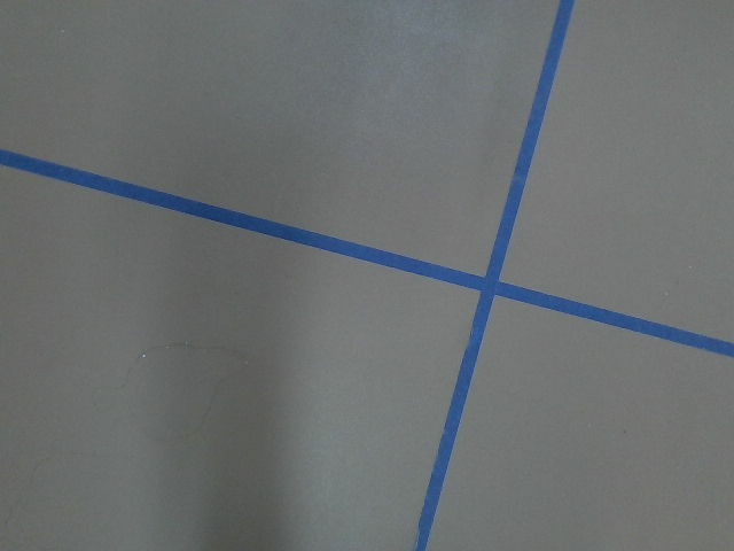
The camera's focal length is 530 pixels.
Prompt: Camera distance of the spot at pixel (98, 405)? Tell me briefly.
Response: About 36.7 cm from the camera.

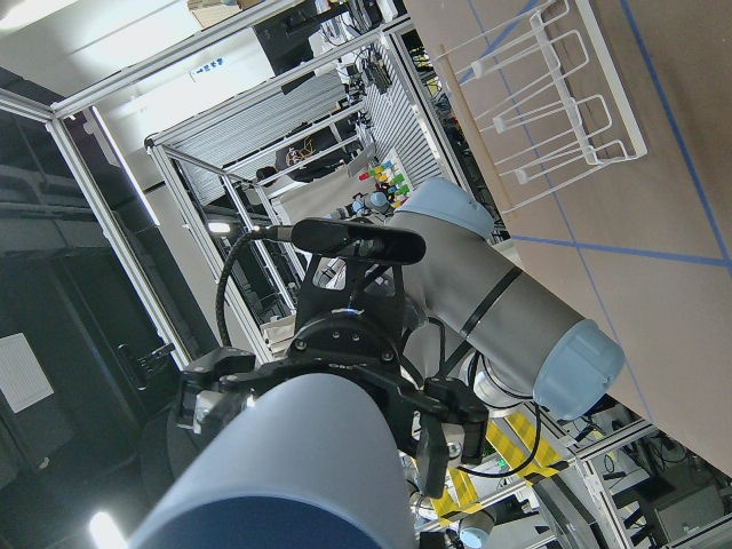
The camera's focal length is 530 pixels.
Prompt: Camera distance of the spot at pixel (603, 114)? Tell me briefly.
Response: About 71.2 cm from the camera.

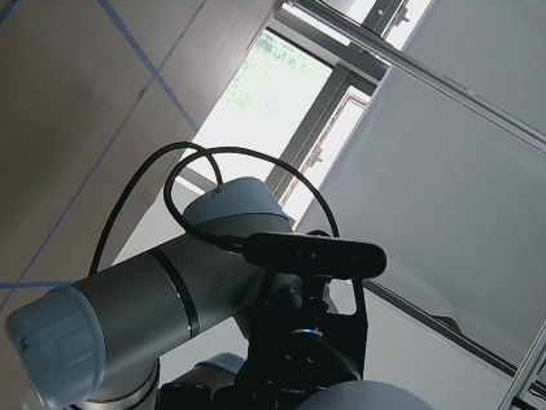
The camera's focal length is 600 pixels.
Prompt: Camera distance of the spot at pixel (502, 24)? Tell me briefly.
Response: About 274.4 cm from the camera.

